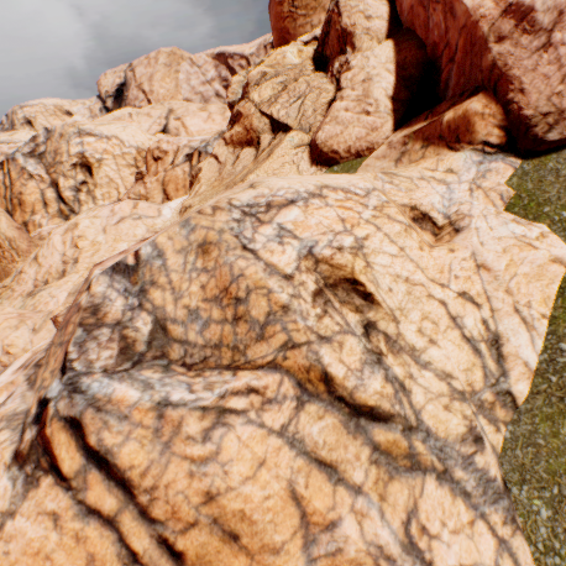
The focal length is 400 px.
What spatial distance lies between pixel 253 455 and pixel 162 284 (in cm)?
170

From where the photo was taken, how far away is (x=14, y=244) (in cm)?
2490

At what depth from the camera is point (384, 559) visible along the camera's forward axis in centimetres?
262

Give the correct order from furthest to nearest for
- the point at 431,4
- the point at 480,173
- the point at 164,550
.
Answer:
1. the point at 431,4
2. the point at 480,173
3. the point at 164,550

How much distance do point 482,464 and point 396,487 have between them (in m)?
0.82

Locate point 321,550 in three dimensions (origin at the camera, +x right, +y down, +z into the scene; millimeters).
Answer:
(277, 1844, 2718)

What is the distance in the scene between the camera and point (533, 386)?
360cm

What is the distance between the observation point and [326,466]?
2.87 m

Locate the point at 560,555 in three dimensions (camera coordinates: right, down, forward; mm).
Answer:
(2090, 2048, 2851)

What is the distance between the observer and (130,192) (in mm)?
35534

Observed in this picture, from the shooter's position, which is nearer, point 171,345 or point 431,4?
point 171,345

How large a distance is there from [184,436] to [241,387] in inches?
20.6

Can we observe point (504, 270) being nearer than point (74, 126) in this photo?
Yes

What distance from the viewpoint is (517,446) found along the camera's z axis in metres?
3.40

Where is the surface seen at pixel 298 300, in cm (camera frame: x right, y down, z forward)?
(14, 15, 323)

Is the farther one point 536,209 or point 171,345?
point 536,209

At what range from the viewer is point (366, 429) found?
2.99m

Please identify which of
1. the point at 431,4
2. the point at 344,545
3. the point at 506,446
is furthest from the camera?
the point at 431,4

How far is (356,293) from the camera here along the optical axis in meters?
3.49

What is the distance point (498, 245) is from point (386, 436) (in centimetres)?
257

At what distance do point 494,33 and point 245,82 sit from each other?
6359 mm

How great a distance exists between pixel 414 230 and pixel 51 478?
398 centimetres

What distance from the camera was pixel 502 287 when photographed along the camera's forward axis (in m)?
3.97
